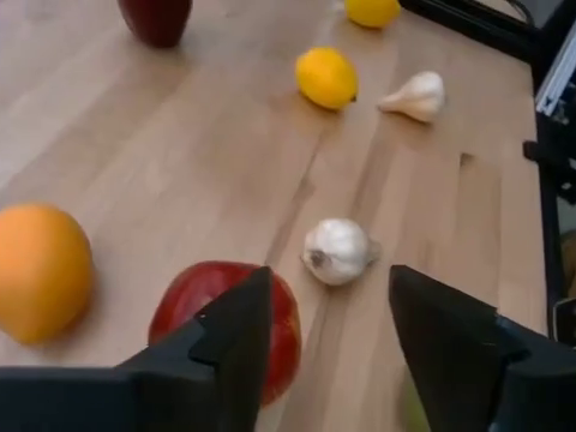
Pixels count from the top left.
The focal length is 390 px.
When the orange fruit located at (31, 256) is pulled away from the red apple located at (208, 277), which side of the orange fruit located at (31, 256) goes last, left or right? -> right
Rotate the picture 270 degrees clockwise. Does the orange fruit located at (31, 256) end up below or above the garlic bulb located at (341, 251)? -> below
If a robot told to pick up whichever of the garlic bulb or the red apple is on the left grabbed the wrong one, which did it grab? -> the garlic bulb
